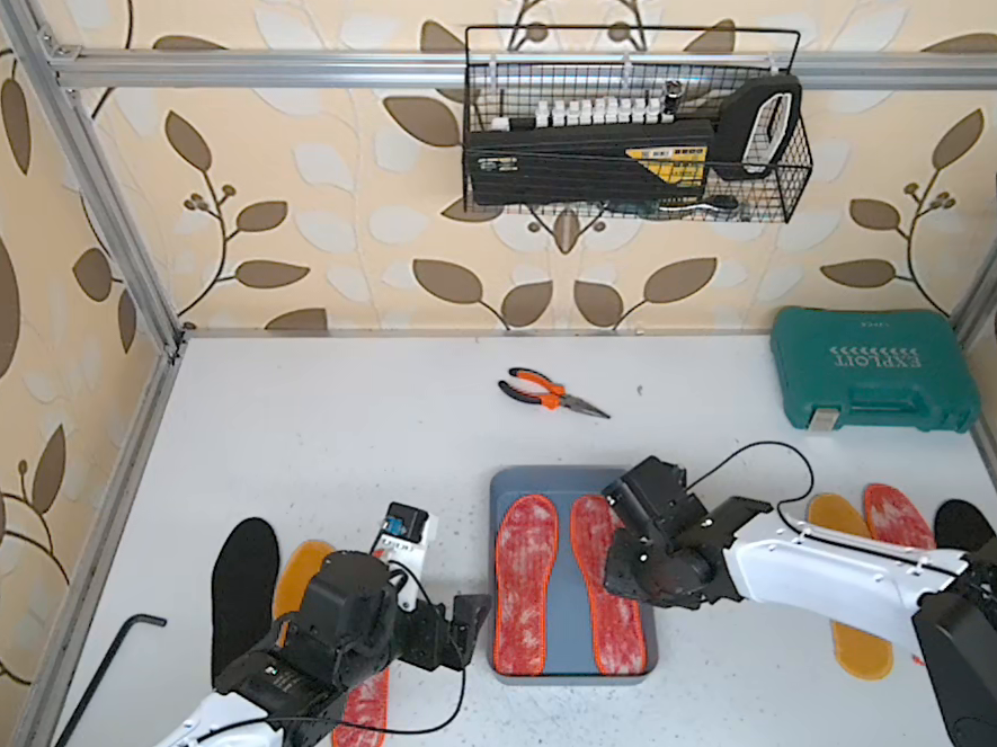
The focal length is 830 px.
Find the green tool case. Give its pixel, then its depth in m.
(837, 367), 1.129 m
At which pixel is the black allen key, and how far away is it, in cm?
(132, 617), 94.6 cm
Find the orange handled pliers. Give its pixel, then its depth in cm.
(554, 397), 114.0 cm
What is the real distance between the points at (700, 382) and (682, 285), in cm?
14.8
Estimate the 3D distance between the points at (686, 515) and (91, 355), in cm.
79.5
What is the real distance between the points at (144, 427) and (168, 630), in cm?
35.6
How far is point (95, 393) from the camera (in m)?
1.08
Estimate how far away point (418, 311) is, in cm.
122.4
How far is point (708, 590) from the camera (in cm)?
69.7
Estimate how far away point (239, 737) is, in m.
0.56
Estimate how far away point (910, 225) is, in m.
1.12
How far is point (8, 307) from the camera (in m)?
0.91
